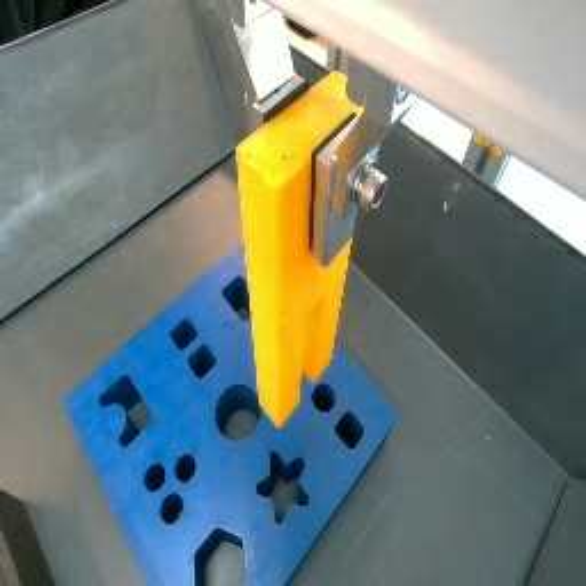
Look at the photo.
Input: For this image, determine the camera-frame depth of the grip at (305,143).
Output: approximately 0.123 m
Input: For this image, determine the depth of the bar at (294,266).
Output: approximately 0.149 m
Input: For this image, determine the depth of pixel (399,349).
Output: approximately 0.427 m
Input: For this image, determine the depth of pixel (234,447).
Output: approximately 0.322 m
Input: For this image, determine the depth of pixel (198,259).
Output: approximately 0.481 m
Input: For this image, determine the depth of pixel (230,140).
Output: approximately 0.570 m
